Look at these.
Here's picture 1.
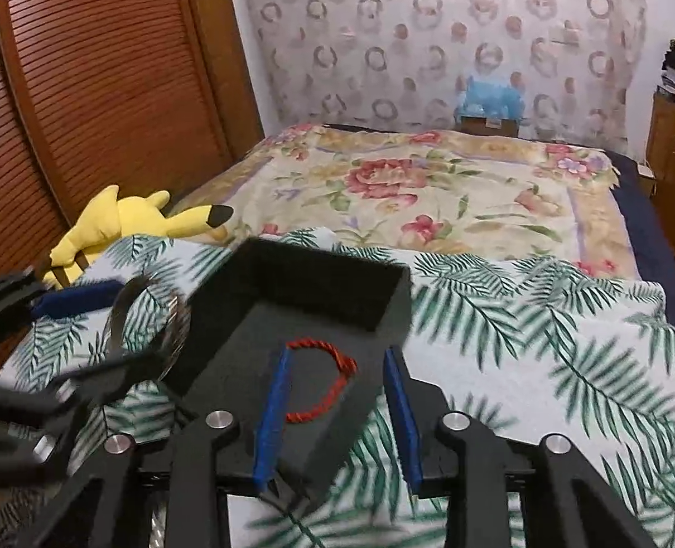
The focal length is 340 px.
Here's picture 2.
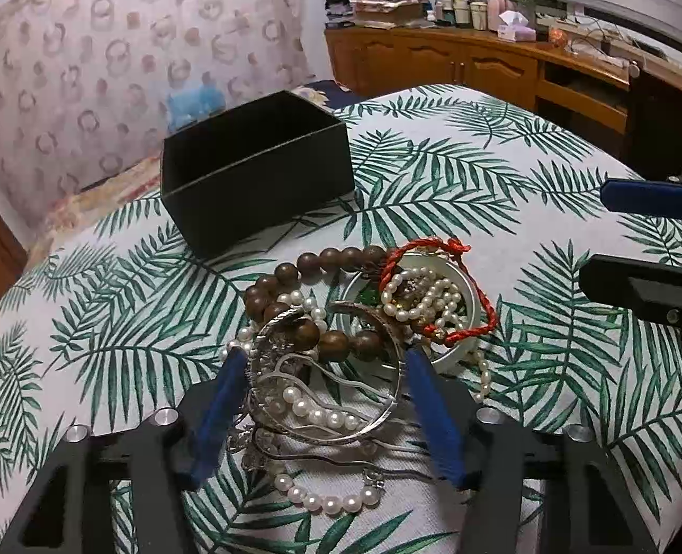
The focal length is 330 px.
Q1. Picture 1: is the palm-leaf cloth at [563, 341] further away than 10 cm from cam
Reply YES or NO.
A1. YES

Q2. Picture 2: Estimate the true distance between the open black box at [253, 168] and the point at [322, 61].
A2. about 224.1 cm

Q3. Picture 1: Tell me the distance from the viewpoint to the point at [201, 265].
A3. about 33.7 cm

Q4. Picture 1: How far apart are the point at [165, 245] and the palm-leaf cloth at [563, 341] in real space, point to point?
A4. about 42.0 cm

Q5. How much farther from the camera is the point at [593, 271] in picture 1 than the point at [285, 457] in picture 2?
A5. 46.5 cm

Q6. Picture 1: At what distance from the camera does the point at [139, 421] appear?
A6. about 20.8 cm

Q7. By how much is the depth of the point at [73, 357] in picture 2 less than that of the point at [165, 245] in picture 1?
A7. 21.4 cm

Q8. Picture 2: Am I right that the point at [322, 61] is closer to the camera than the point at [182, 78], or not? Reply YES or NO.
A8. NO

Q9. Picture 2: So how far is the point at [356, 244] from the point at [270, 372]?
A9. about 10.2 cm

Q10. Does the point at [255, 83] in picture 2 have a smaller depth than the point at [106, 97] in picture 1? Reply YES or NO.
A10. NO

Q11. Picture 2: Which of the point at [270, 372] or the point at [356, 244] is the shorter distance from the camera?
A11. the point at [270, 372]

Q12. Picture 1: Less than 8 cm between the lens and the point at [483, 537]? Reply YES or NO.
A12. YES

